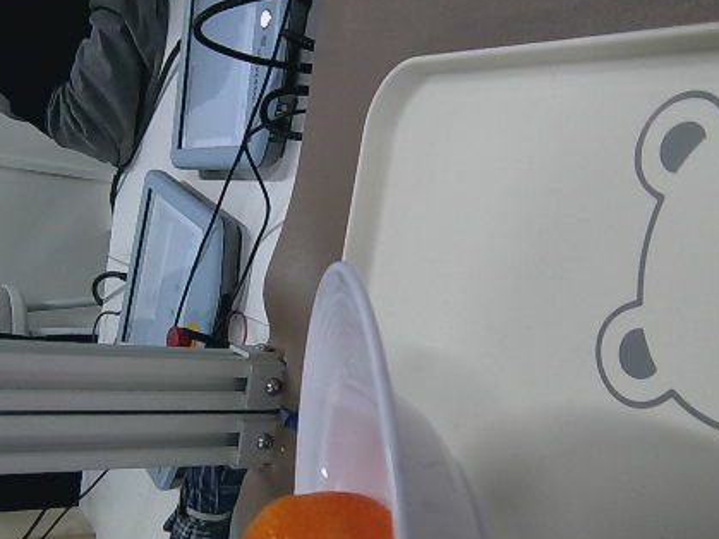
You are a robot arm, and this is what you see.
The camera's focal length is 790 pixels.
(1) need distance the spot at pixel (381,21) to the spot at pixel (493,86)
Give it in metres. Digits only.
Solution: 0.102
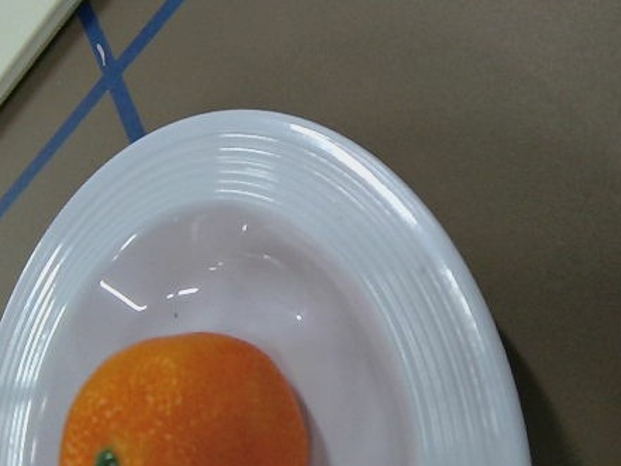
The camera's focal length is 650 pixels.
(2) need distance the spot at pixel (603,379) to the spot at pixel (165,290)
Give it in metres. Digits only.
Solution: 0.151
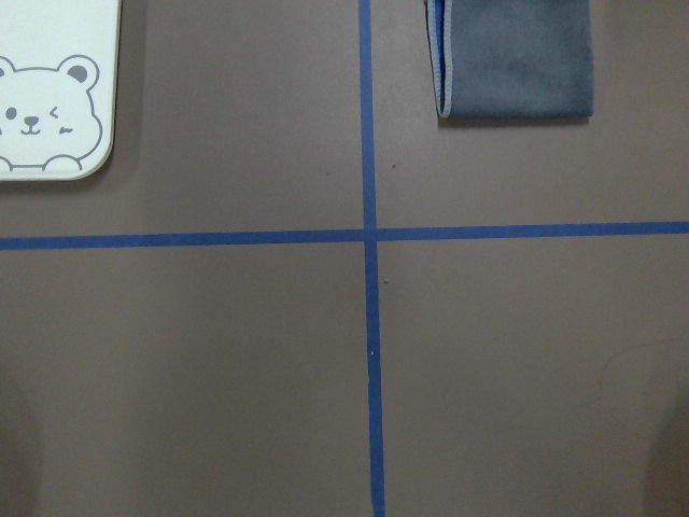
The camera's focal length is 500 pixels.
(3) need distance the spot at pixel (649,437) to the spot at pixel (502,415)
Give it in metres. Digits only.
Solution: 0.113
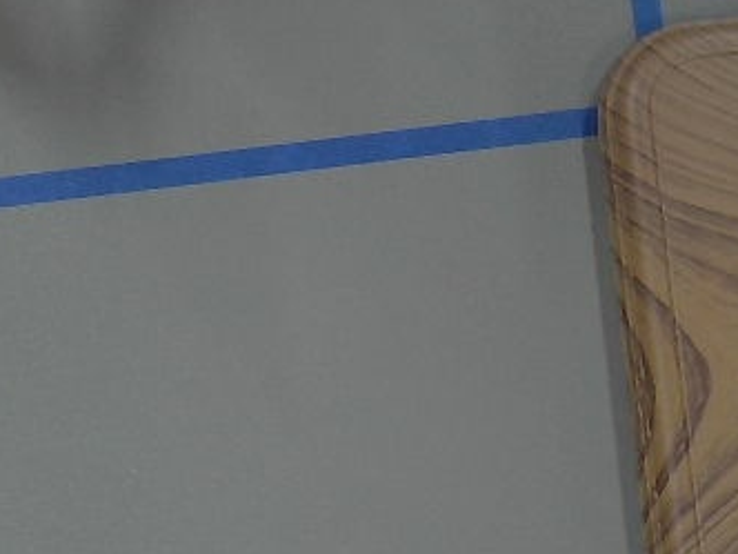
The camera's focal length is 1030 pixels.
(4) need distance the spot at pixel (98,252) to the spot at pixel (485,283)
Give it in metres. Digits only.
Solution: 0.131
